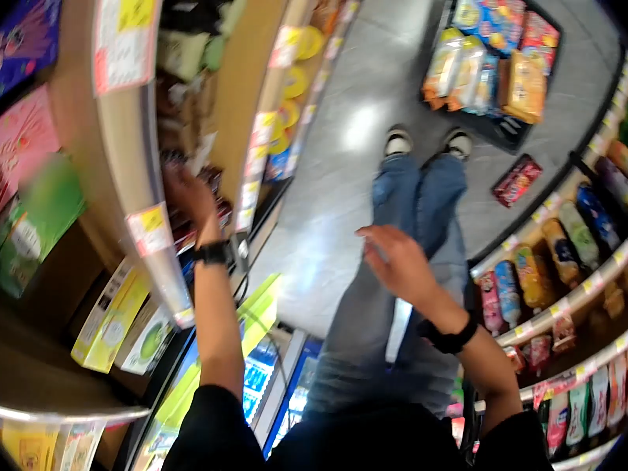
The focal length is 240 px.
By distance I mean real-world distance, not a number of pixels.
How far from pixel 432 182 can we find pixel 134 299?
31.67 inches

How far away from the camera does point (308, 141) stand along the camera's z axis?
2.774 feet

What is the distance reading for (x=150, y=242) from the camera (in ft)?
0.716

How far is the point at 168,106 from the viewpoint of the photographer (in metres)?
0.298

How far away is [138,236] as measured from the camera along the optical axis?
0.662ft

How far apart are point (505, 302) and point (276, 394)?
5.905ft

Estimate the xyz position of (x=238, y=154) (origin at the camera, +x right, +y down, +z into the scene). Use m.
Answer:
(-0.142, -0.154, 0.427)

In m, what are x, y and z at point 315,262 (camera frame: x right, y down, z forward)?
(0.009, 0.161, 1.427)

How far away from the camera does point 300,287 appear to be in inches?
65.71

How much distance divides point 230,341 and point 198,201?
21.9cm

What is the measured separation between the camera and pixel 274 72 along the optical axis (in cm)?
30.9

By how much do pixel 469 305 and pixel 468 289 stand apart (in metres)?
0.078

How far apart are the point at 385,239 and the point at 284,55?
31.7 centimetres

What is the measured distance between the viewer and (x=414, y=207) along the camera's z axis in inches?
27.76

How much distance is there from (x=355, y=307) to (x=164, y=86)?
21.84 inches

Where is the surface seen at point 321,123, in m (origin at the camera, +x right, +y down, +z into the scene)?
(0.026, -0.391, 0.780)

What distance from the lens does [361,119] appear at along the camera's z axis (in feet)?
2.475

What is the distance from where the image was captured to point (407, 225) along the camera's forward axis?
2.158ft
